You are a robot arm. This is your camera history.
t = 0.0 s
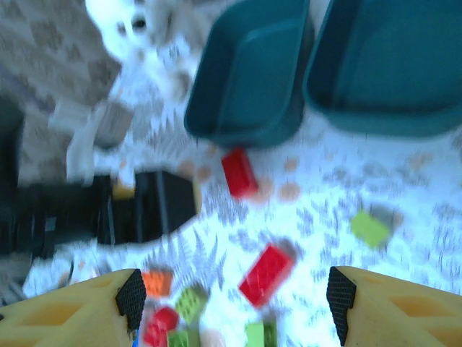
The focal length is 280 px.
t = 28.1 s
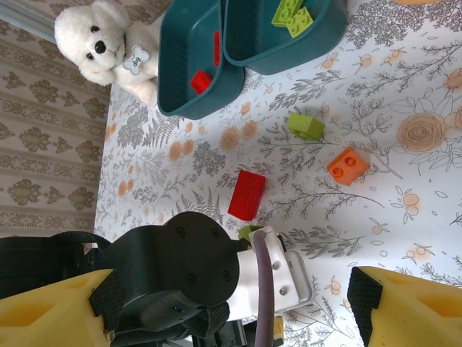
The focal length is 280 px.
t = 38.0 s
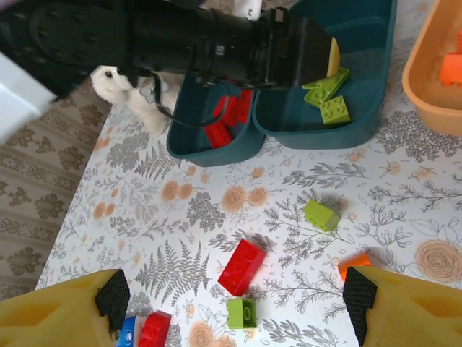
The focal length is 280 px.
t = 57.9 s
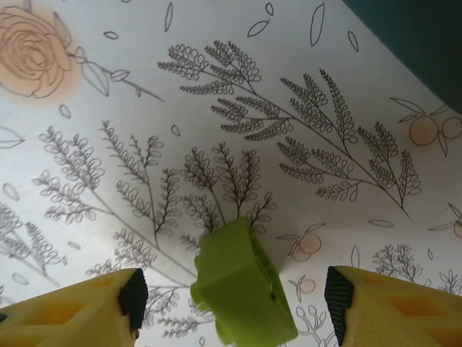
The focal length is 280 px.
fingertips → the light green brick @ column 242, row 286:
1.3 centimeters
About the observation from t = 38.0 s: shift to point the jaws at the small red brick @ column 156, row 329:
Left: 10.7 centimeters, down: 29.0 centimeters
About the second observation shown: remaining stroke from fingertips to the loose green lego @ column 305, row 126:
24.3 centimeters
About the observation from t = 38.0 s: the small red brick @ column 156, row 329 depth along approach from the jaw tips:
19.3 centimeters
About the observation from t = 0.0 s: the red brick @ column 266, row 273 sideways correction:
Right: 3.6 centimeters
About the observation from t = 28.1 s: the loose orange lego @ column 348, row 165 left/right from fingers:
Right: 11.6 centimeters
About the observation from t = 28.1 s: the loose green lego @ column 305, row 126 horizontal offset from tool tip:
Right: 8.3 centimeters
